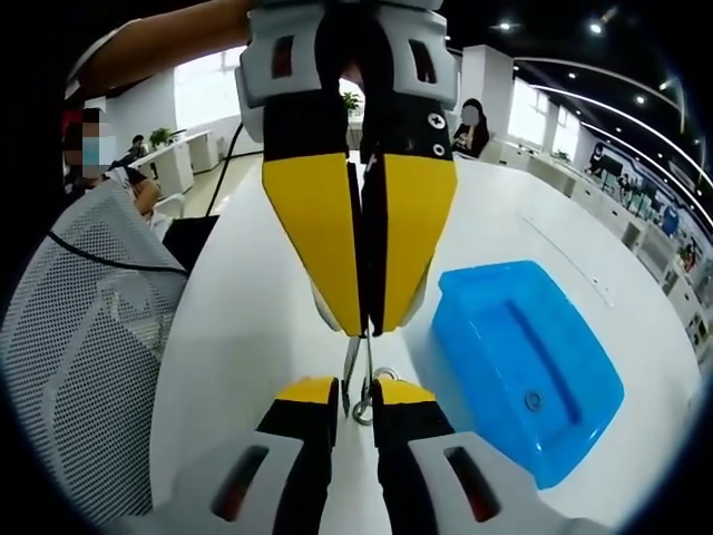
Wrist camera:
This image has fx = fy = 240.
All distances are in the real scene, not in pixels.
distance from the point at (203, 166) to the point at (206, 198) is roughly 151.6 centimeters
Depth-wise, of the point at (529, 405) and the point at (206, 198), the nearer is the point at (529, 405).
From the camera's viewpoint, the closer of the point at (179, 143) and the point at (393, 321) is the point at (393, 321).
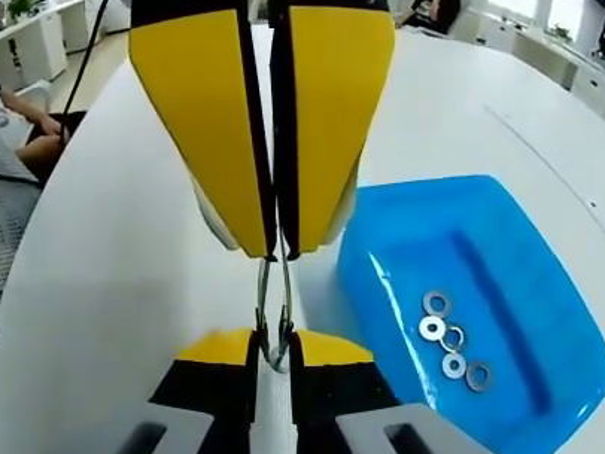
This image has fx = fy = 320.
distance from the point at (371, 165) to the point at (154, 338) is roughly 22.1 centimeters
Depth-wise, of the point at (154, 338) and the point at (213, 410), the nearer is the point at (213, 410).
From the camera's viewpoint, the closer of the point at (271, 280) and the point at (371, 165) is the point at (271, 280).
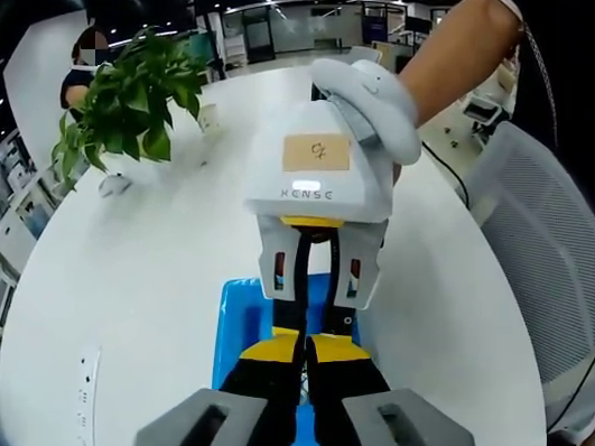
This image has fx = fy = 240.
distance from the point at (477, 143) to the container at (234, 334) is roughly 263.8 centimeters
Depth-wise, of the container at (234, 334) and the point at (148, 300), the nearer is the container at (234, 334).
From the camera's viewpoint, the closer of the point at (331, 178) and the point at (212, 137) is the point at (331, 178).
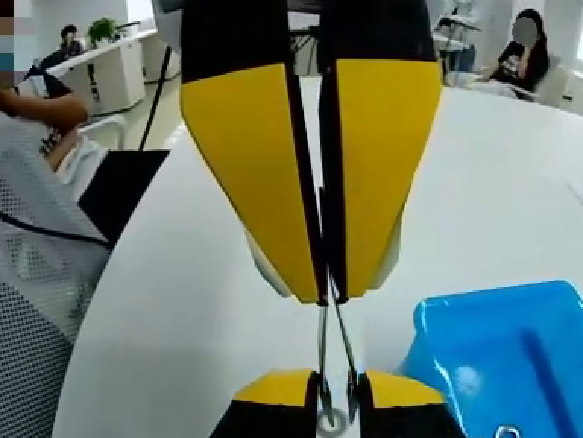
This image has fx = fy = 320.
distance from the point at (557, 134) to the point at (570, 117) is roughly 26.8 centimeters
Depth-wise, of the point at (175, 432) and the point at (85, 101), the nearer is the point at (175, 432).
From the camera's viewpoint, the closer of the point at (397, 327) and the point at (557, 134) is the point at (397, 327).
